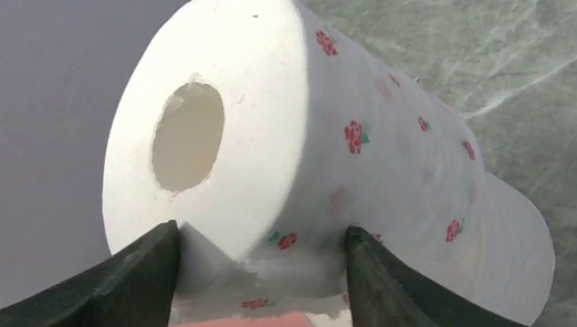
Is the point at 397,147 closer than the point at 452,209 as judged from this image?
Yes

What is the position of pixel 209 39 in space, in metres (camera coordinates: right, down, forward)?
(-0.026, -0.040, 0.157)

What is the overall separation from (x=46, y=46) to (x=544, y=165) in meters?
0.497

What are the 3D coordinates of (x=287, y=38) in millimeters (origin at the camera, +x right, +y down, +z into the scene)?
(0, -35, 134)

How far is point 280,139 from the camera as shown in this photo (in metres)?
0.128

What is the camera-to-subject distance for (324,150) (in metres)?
0.128

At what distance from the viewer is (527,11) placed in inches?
12.35

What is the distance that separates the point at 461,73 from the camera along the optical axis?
0.336 meters

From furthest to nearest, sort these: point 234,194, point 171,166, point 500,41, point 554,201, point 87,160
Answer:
point 87,160 > point 500,41 > point 554,201 > point 171,166 > point 234,194

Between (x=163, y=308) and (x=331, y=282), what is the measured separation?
0.171ft

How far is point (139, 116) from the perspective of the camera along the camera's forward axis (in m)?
0.177

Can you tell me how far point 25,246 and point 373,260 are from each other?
0.603m

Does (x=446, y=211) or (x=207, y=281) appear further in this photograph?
(x=446, y=211)

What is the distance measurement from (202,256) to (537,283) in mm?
197

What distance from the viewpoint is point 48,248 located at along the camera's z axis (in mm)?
612

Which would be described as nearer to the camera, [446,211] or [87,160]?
[446,211]

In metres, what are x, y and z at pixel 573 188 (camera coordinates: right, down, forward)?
(0.160, 0.014, 0.270)

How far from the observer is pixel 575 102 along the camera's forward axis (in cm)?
28.0

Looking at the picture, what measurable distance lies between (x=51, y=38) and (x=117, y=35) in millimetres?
73

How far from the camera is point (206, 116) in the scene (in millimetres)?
167

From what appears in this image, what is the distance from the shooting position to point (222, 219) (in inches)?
5.35

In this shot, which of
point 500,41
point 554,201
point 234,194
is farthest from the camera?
point 500,41

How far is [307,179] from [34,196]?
21.69 inches
